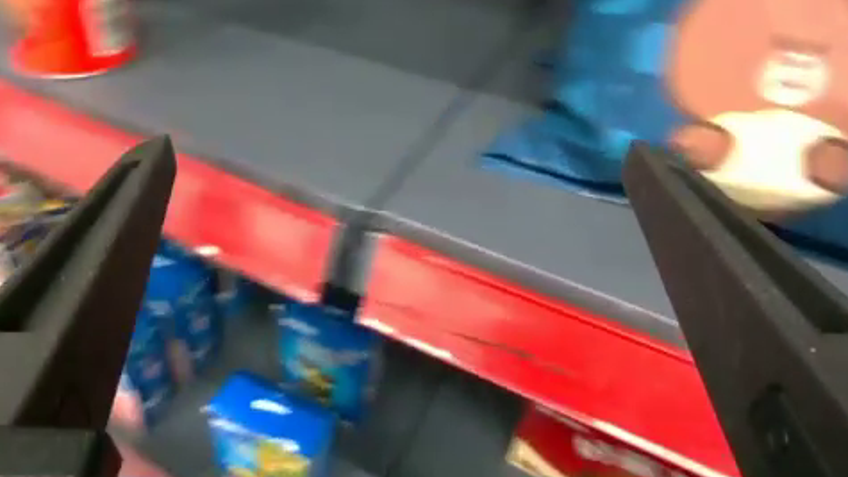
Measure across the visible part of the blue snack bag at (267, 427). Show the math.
Physical size ≈ 11.1 cm
Edge pixels: (209, 427), (334, 427)
Size in the image = 334 − 209 = 125 px
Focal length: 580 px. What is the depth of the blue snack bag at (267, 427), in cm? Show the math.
Depth = focal length × physical size / size in the image = 580 × 11.1 / 125 = 51.5 cm
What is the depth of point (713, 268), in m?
0.092
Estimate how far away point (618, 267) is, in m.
0.242
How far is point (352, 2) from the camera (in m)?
0.470
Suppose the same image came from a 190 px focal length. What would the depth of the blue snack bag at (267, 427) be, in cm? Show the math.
Depth = focal length × physical size / size in the image = 190 × 11.1 / 125 = 16.9 cm
